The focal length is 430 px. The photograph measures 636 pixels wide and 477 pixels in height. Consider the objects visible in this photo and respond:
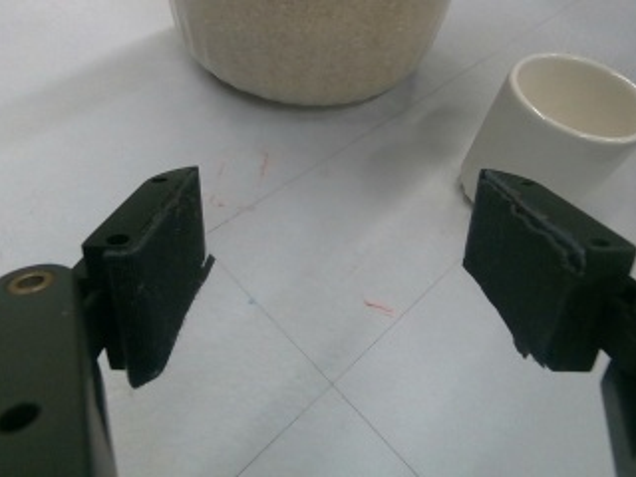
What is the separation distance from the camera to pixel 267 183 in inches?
9.20

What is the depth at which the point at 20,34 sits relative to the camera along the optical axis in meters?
0.288

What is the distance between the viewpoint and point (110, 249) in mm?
76

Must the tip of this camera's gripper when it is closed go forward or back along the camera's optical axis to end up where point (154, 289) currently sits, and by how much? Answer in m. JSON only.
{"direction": "back", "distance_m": 0.025}

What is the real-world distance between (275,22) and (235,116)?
0.228ft

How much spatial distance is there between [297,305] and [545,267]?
124 mm

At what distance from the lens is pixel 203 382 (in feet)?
0.557

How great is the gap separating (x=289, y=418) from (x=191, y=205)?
0.100 metres

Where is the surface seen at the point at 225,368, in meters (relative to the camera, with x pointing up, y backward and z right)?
(-0.053, -0.174, -0.038)

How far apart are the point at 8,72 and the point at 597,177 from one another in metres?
0.335

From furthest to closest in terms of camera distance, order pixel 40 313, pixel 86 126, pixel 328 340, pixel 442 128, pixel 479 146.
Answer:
pixel 442 128, pixel 86 126, pixel 479 146, pixel 328 340, pixel 40 313

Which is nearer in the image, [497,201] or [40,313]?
[40,313]

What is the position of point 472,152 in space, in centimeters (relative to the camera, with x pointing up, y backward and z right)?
(4.5, -22.6, 8.0)

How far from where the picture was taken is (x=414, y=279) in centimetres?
20.9

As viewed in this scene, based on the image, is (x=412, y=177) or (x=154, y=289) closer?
(x=154, y=289)

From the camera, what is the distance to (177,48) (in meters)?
0.296

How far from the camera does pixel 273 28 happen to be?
210 mm

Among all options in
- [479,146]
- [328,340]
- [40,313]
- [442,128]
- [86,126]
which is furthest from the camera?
[442,128]

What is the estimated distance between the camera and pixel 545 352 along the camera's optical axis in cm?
8.7

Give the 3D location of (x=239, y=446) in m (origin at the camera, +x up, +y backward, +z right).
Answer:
(-0.077, -0.158, -0.029)

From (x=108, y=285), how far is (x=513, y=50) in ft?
1.175

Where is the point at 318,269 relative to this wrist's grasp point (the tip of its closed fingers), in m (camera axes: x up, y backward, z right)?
(-0.019, -0.099, -0.002)

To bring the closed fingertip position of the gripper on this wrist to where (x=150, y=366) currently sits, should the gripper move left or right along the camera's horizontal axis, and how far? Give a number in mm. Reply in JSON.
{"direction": "left", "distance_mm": 35}

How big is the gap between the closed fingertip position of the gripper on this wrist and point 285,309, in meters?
0.094

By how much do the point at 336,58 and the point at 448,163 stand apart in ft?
0.294

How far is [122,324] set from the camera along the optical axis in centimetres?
7.9
